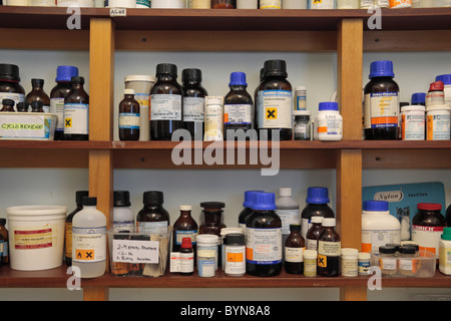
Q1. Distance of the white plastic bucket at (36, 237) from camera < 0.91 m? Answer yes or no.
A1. no

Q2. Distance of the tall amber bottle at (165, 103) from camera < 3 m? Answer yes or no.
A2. yes

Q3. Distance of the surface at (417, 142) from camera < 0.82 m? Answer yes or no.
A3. no

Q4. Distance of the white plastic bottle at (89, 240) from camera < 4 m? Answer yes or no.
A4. yes

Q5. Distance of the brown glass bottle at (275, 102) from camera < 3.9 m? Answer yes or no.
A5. yes

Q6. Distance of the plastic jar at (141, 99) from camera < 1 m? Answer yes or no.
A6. no

